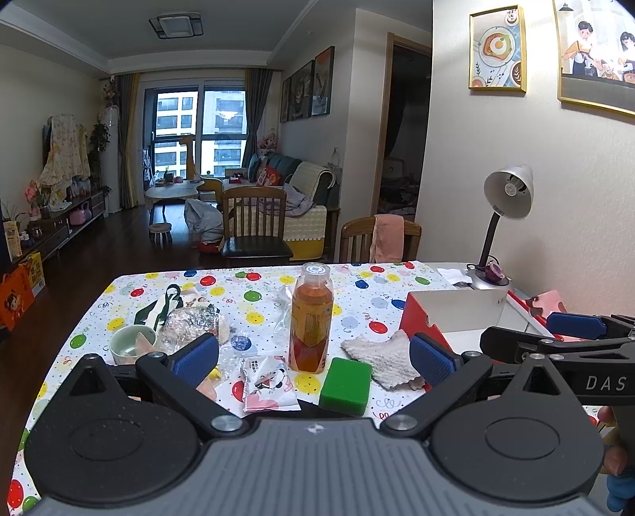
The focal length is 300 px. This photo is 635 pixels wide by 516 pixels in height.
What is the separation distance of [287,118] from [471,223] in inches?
137.39

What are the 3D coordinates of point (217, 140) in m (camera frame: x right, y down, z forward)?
(-1.678, -2.109, 4.593)

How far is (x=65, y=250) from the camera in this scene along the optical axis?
2.551m

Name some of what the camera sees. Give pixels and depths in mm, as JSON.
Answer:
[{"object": "open red box", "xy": [453, 318], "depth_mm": 608}, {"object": "small green cup", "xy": [129, 343], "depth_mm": 437}, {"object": "snack packet", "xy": [268, 383], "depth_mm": 409}, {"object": "green sponge", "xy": [345, 380], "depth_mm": 434}, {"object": "white cloth", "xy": [381, 353], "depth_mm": 502}]

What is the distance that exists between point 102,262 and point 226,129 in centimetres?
317.8

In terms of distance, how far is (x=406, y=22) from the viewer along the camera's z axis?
1872mm

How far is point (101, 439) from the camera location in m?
0.043

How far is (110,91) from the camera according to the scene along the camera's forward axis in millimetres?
3288

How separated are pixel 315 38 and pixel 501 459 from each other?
11.663 ft

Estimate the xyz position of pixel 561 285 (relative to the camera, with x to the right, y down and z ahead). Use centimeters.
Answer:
(79.9, 7.2, 72.2)

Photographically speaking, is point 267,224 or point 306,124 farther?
point 306,124

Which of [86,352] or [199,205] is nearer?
[86,352]

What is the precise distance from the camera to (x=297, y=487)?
0.041 metres

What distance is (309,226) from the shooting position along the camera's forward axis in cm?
226.6

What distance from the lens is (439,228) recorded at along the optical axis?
1.332m

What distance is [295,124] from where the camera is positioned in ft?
11.735

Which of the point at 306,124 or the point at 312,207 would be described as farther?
the point at 306,124

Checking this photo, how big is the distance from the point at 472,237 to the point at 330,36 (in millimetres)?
2396
